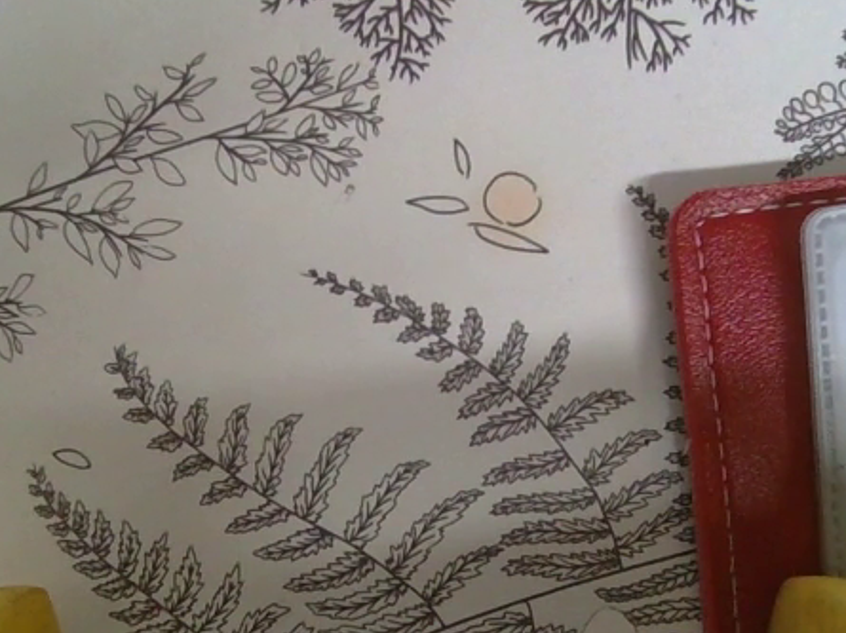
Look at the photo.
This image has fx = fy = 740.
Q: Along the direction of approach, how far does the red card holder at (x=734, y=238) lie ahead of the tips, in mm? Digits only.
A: 16
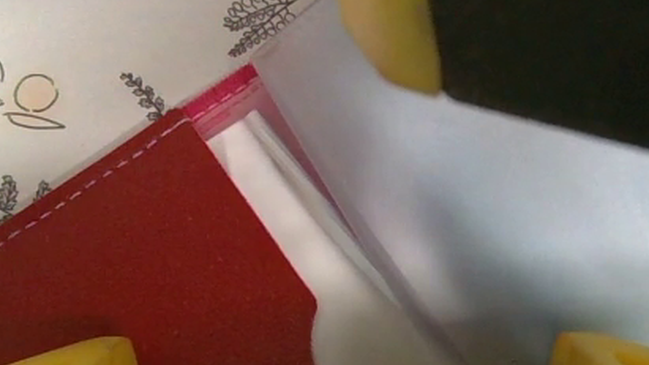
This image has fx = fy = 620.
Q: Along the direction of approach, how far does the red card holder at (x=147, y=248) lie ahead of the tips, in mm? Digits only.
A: 14
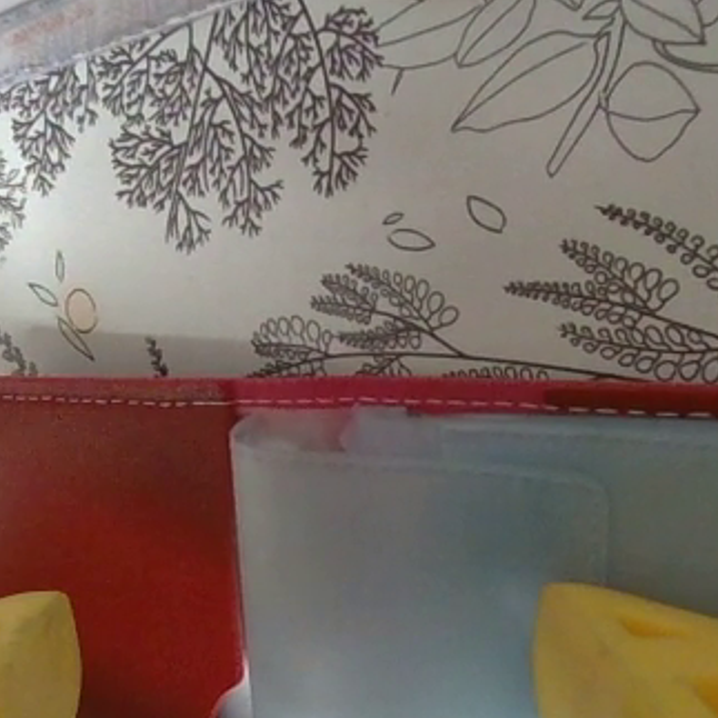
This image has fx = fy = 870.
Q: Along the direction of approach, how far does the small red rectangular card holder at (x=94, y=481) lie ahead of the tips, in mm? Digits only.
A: 37
